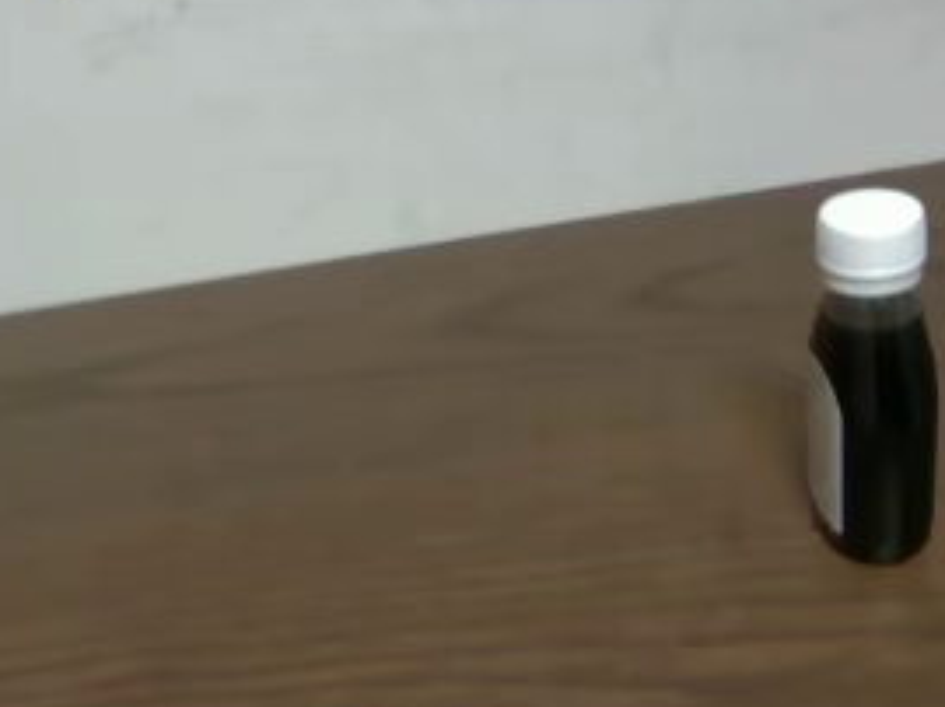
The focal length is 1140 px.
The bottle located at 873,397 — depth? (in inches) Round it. Measured from the camera, the bottle located at 873,397 is 13 in away.
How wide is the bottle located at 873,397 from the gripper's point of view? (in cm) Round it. Measured across, the bottle located at 873,397 comes to 3 cm.
